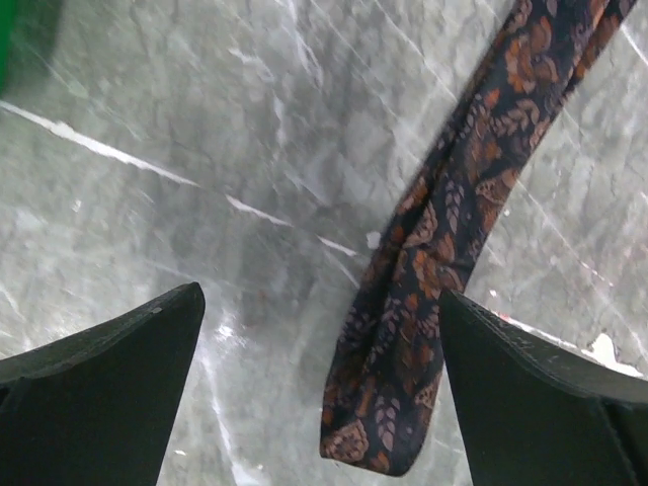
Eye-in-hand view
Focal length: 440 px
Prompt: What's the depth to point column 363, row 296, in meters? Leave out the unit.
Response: 0.184

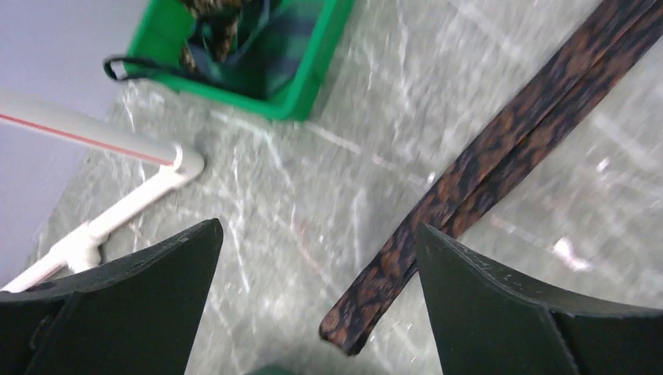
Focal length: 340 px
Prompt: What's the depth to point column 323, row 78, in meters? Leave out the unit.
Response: 0.380

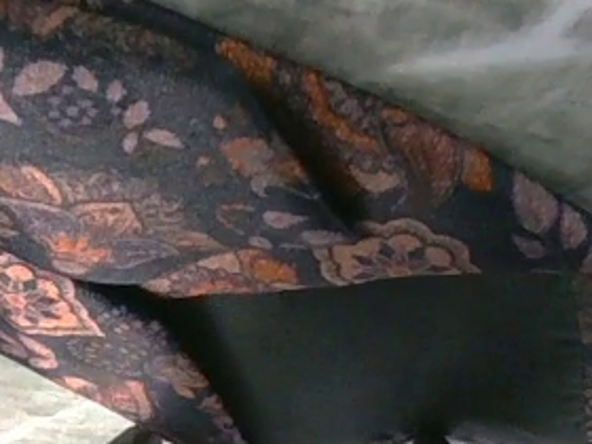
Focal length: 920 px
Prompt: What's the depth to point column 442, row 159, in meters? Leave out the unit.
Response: 0.084

